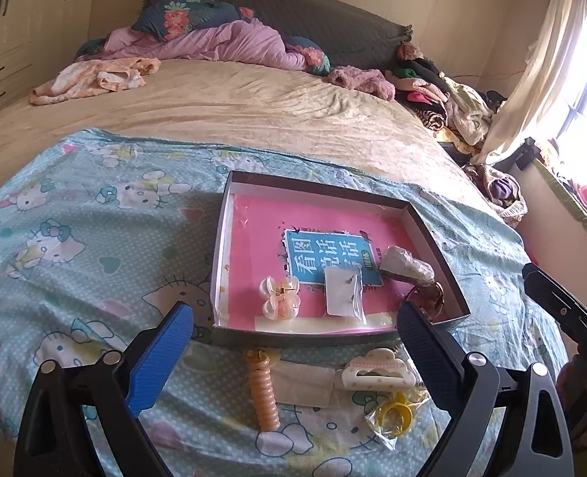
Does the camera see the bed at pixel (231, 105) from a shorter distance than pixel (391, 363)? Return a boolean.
false
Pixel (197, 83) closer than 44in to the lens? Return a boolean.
true
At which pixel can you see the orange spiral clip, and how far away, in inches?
(263, 392), 7.0in
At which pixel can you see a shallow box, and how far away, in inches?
(338, 197), 15.3in
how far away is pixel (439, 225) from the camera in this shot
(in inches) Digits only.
18.2
